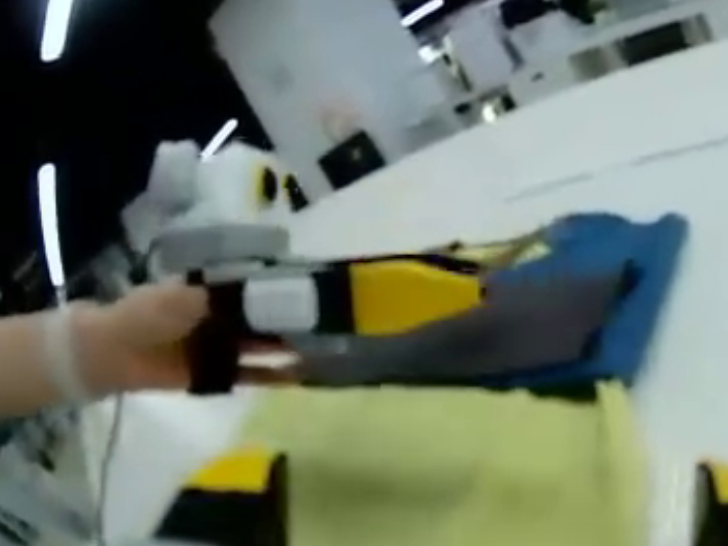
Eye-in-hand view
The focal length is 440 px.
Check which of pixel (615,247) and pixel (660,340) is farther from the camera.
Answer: Pixel (615,247).
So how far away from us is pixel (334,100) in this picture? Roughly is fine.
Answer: ~284 centimetres.
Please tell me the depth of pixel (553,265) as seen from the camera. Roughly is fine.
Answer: ~30 centimetres.
